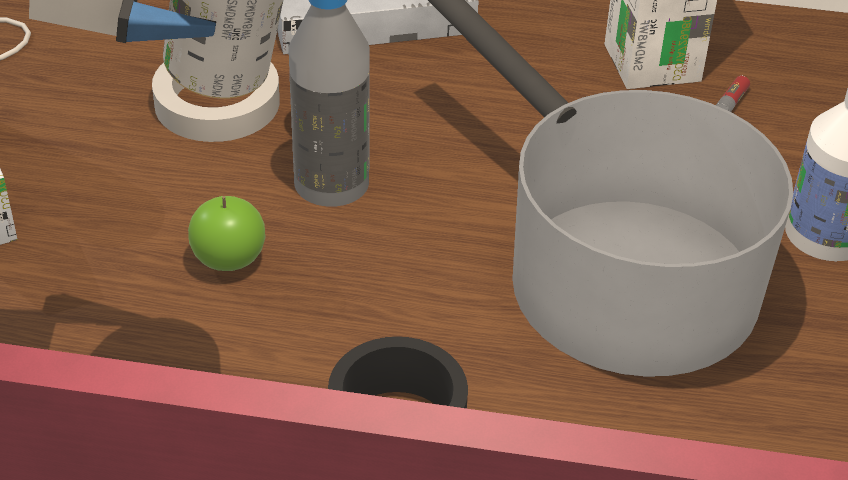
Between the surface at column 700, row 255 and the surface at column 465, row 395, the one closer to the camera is the surface at column 465, row 395.
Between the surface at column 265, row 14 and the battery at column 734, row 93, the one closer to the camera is the surface at column 265, row 14.
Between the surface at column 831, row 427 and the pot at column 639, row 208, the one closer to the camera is the surface at column 831, row 427.
